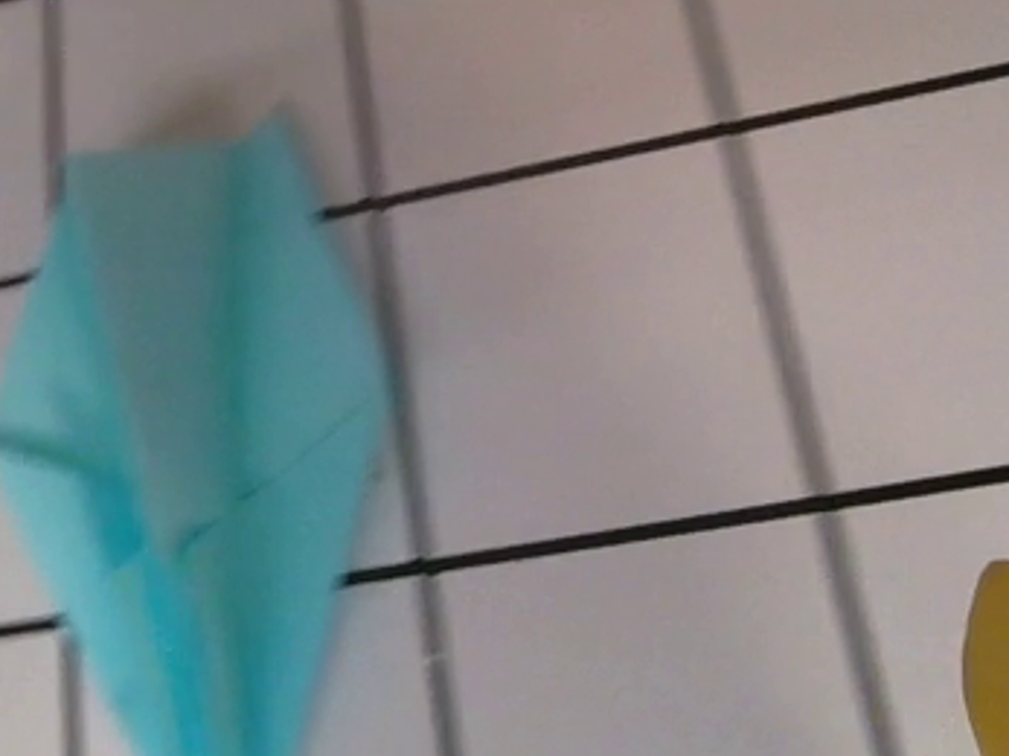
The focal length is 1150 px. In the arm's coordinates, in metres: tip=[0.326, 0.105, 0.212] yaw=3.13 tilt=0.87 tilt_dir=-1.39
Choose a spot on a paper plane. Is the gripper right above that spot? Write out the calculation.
Paper plane: at (199, 504)
Where the gripper would land: (628, 654)
Gap right in the picture ≈ -0.103 m
Gap up in the picture ≈ 0.037 m
Picture right, in the arm's axes = (cos(yaw), sin(yaw)) = (cos(3.13), sin(3.13)) = (-1.000, 0.012)
Picture up, in the arm's axes = (-sin(yaw), cos(yaw)) = (-0.012, -1.000)
Move = gap right × picture right + gap up × picture up = -0.103 × (-1.000, 0.012) + 0.037 × (-0.012, -1.000) = (0.103, -0.038) m
Goal = tip + move = (0.326, 0.105) + (0.103, -0.038) = (0.429, 0.067) m
Length of the move = √(0.103² + (-0.038)²) = 0.110 m
Lined up (within 0.02 m)? 0.110 ≥ 0.02, so no
